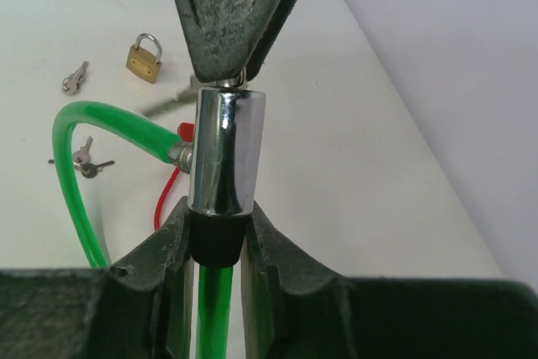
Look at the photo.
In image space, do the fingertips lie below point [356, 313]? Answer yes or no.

No

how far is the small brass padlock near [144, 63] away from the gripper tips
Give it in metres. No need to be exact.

0.27 metres

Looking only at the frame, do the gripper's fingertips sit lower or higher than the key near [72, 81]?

Lower

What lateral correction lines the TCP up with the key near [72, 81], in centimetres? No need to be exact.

15 centimetres left

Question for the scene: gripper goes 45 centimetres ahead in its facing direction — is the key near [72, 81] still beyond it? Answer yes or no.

No

